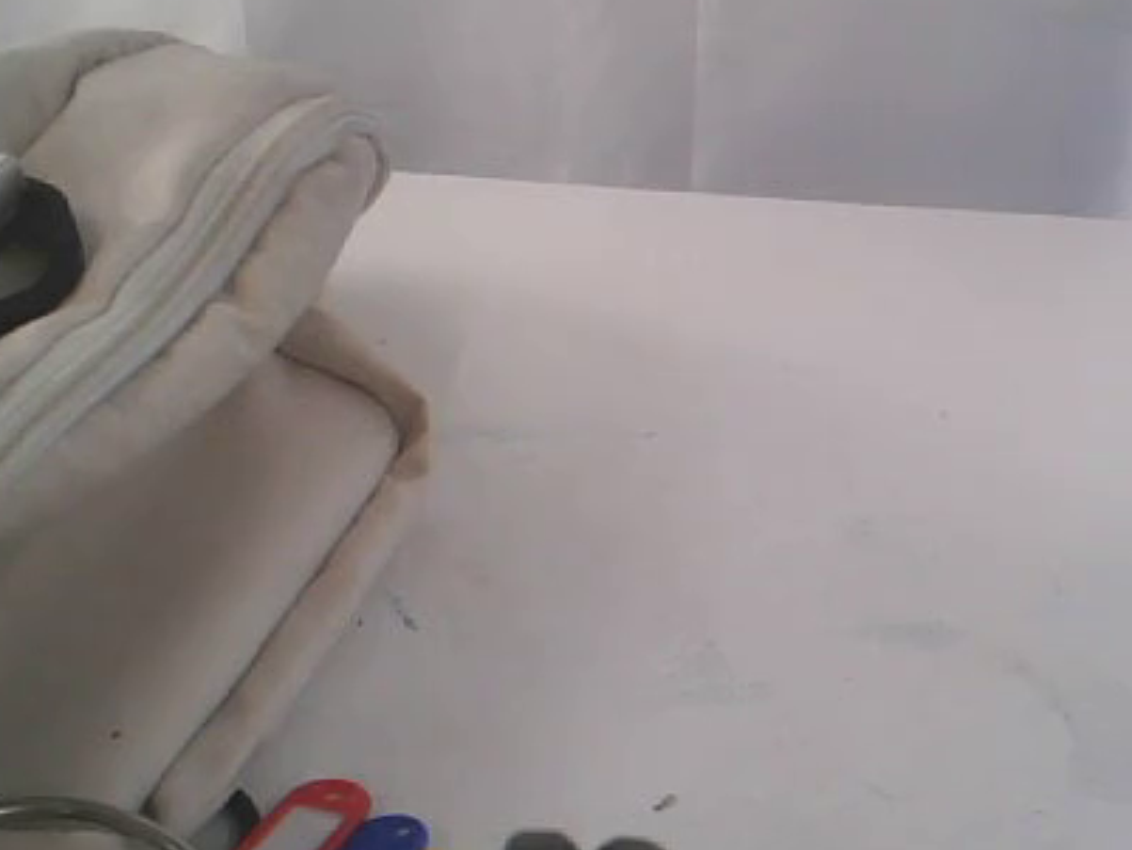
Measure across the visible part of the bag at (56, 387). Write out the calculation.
Real span ≈ 17.0 cm
Endpoints: (56, 40), (56, 792)
Span in the image = 792 − 40 = 752 px
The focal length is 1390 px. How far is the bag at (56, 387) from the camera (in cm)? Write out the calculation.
Distance = focal length × real span ÷ span in the image = 1390 × 17.0 ÷ 752 = 31.4 cm
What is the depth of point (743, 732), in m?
0.376
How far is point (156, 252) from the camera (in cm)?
28.9
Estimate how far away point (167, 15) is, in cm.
72.9
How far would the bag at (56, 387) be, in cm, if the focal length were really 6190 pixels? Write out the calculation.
Distance = focal length × real span ÷ span in the image = 6190 × 17.0 ÷ 752 = 139.9 cm
